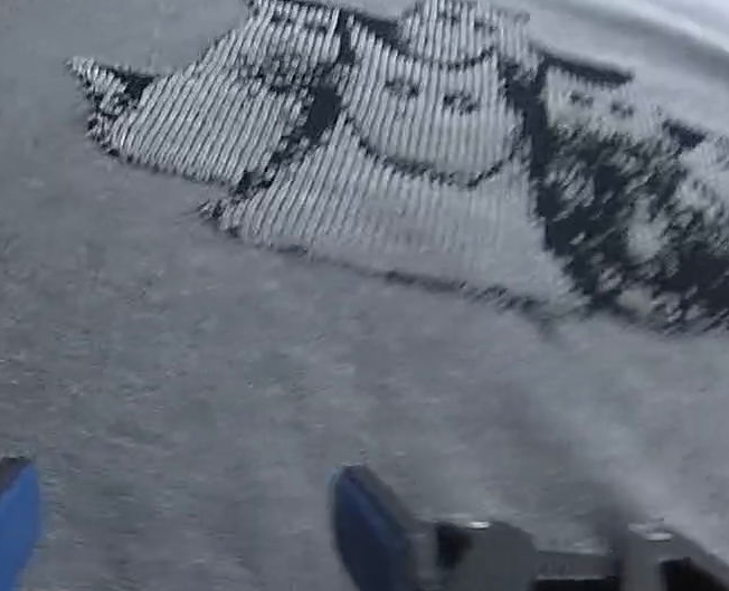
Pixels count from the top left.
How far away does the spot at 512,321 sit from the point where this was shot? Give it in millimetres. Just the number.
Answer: 250
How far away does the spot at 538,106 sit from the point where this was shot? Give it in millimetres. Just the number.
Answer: 315
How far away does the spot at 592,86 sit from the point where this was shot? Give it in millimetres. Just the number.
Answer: 328
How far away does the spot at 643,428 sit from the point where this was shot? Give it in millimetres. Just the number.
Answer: 234
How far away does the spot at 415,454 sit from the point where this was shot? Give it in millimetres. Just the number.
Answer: 220
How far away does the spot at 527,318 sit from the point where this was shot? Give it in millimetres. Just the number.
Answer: 252
